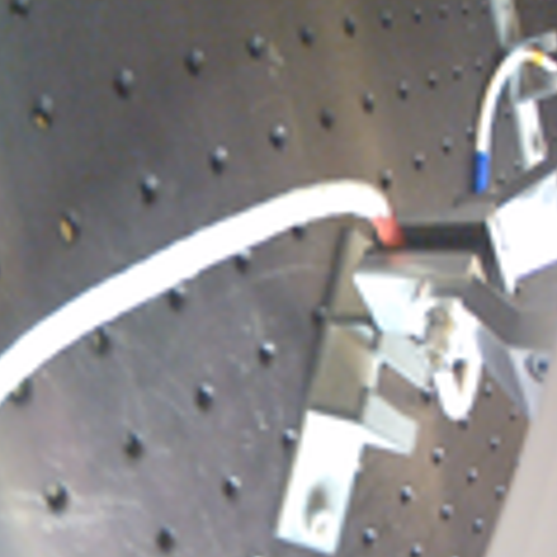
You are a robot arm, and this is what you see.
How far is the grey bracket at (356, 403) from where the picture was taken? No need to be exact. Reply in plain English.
Measured from the camera, the grey bracket at (356, 403) is 15 centimetres away.

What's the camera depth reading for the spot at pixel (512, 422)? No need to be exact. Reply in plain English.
The picture puts the spot at pixel (512, 422) at a depth of 27 centimetres.

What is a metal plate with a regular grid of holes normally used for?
Mounting equipment and fixtures

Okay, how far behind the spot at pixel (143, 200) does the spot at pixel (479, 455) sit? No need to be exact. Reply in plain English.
The extra depth of the spot at pixel (479, 455) over the spot at pixel (143, 200) is 10 centimetres.

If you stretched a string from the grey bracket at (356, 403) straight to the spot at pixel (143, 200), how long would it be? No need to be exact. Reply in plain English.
As the crow flies, the grey bracket at (356, 403) to the spot at pixel (143, 200) is 8 centimetres.

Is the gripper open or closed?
The state of the gripper cannot be determined, as no jaws are clearly identifiable in the photo.

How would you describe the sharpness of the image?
The image is somewhat blurry and lacks fine detail.

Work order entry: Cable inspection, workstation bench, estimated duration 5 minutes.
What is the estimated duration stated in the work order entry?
The estimated duration is 5 minutes.

